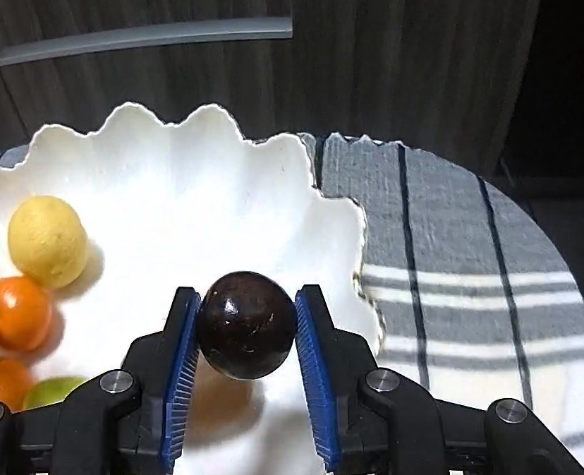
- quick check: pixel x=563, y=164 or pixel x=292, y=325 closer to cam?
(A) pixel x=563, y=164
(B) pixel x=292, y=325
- B
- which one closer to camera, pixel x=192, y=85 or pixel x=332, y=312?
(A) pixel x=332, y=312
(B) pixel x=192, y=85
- A
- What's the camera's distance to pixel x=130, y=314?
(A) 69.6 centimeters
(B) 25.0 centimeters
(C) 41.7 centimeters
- B
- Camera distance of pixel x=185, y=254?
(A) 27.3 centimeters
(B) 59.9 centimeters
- A
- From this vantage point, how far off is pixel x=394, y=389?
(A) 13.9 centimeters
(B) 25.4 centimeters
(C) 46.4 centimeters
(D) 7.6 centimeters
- D
